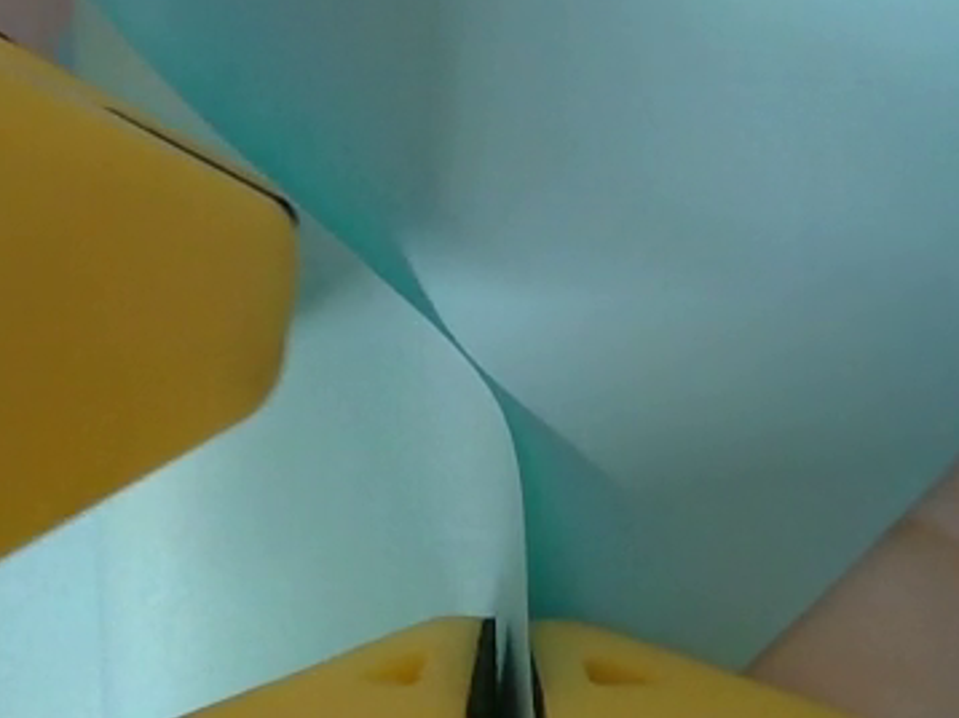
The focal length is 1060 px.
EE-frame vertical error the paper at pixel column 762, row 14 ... up 5 centimeters
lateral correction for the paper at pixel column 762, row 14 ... right
